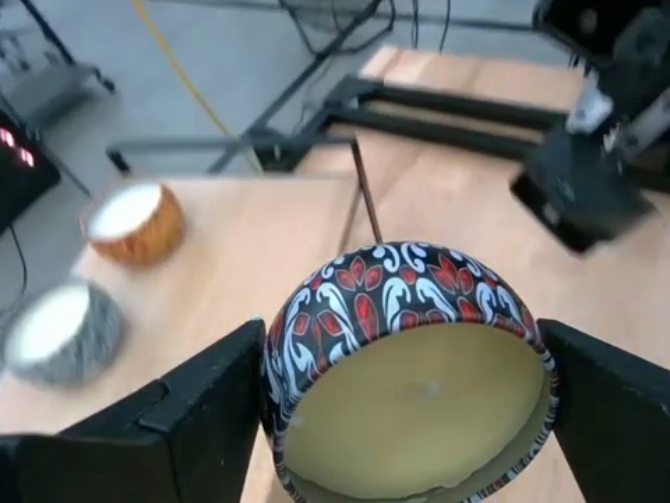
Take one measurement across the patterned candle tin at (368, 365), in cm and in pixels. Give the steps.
True size ~ 6.0 cm
Opposite edges: (281, 310), (526, 466)
Size in the image = sqrt((526 - 281)**2 + (466 - 310)**2) = 290 px
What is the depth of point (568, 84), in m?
0.528
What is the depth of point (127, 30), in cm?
305.3
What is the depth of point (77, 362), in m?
0.247
